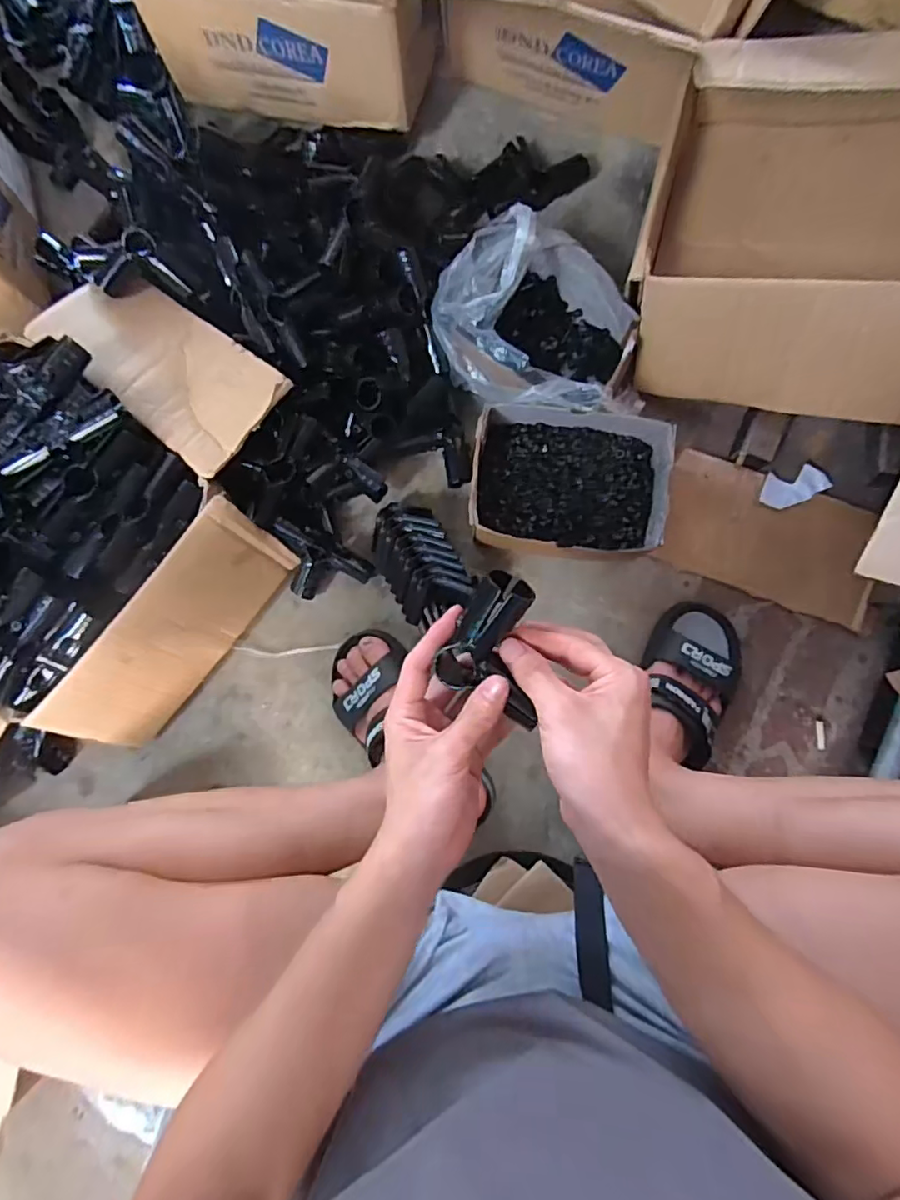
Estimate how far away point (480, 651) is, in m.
0.367
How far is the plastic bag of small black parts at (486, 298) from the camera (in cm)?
66.6
